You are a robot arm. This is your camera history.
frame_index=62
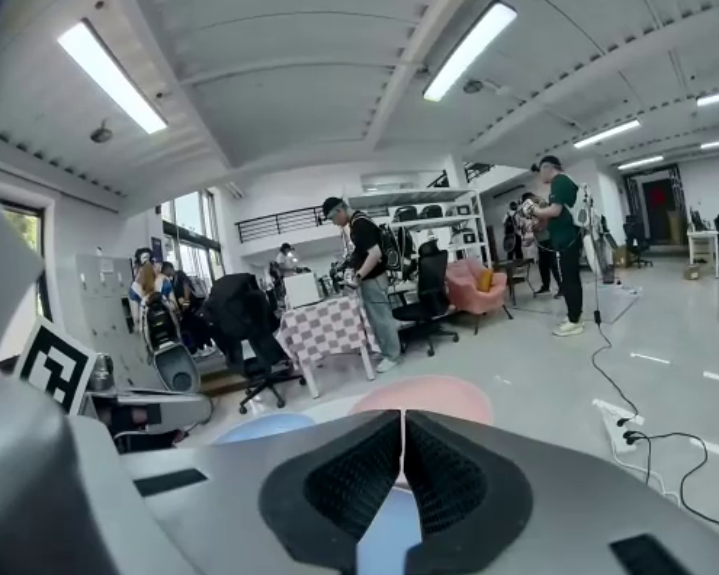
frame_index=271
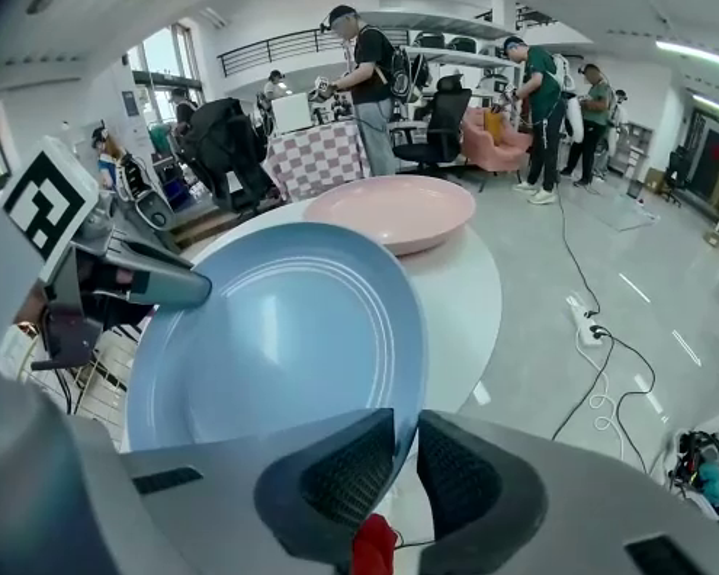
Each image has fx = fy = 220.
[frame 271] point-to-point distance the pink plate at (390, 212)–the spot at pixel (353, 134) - 1.42 metres.
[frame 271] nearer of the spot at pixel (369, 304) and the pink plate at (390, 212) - The spot at pixel (369, 304).
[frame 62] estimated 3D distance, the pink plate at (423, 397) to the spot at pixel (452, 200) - 3.51 metres.
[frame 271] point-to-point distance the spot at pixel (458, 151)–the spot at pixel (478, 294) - 2.06 metres.
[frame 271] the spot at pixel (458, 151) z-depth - 1.68 metres.
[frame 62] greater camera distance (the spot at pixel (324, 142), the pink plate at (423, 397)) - The spot at pixel (324, 142).
